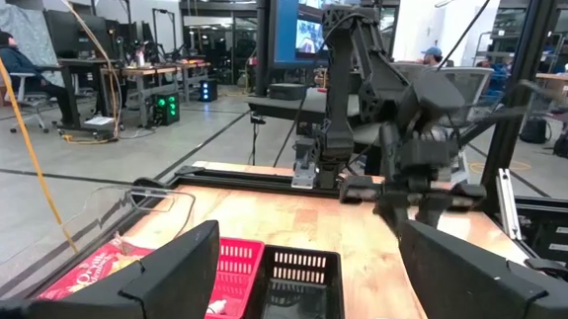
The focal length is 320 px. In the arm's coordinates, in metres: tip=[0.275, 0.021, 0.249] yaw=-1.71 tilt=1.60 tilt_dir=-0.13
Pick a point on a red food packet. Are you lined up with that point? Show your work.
Red food packet: pixel (117, 254)
Where the gripper would land, going straight down: below the picture
Offset right in the picture ≈ -0.240 m
Offset up in the picture ≈ 0.299 m
Picture right, in the arm's axes = (cos(yaw), sin(yaw)) = (cos(-1.71), sin(-1.71)) = (-0.139, -0.990)
Picture up, in the arm's axes = (-sin(yaw), cos(yaw)) = (0.990, -0.139)
Move = offset right × picture right + offset up × picture up = -0.240 × (-0.139, -0.990) + 0.299 × (0.990, -0.139) = (0.329, 0.196) m
Target = tip + move = (0.275, 0.021) + (0.329, 0.196) = (0.604, 0.217) m
Distance to move = √(0.329² + 0.196²) = 0.383 m
Lined up (within 0.02 m)? 0.383 ≥ 0.02, so no
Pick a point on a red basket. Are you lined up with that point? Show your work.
Red basket: pixel (240, 251)
Where the gripper would land, going straight down: below the picture
Offset right in the picture ≈ -0.063 m
Offset up in the picture ≈ 0.312 m
Picture right, in the arm's axes = (cos(yaw), sin(yaw)) = (cos(-1.71), sin(-1.71)) = (-0.139, -0.990)
Picture up, in the arm's axes = (-sin(yaw), cos(yaw)) = (0.990, -0.139)
Move = offset right × picture right + offset up × picture up = -0.063 × (-0.139, -0.990) + 0.312 × (0.990, -0.139) = (0.318, 0.019) m
Target = tip + move = (0.275, 0.021) + (0.318, 0.019) = (0.593, 0.040) m
Distance to move = √(0.318² + 0.019²) = 0.319 m
Lined up (within 0.02 m)? 0.319 ≥ 0.02, so no
